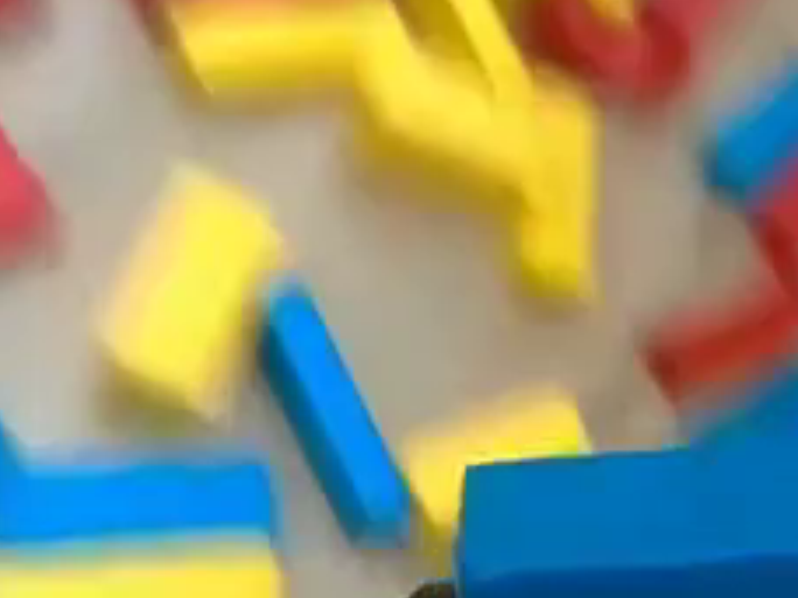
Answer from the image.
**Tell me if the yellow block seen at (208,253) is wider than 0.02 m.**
yes

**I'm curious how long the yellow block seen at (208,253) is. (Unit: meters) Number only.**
0.067

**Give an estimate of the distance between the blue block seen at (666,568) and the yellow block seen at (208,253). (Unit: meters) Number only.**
0.267

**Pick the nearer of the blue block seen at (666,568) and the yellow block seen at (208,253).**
blue block

